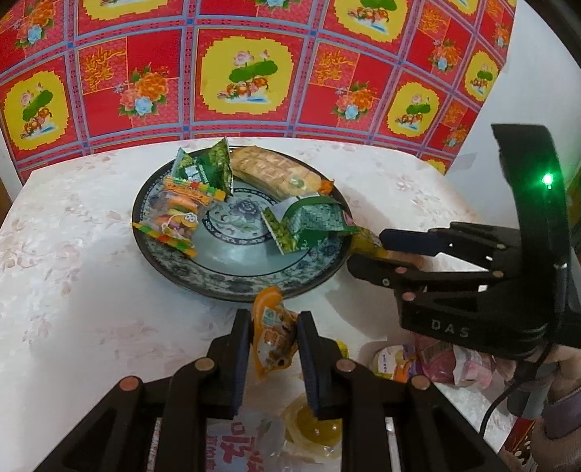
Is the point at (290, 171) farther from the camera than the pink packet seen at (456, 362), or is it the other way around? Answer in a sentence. The point at (290, 171) is more distant.
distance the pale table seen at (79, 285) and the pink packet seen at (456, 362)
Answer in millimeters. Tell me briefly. Looks like 258 mm.
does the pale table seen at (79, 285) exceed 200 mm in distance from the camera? No
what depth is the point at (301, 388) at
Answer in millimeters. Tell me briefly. Depth: 125 mm.
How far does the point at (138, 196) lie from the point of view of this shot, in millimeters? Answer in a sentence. The camera is 169 mm from the point at (138, 196).
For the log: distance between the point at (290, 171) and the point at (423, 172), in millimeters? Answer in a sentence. It comes to 258 mm.
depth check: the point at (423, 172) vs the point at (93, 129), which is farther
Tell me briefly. The point at (423, 172), by depth.
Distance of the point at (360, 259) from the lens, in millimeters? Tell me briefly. About 171 mm from the camera.
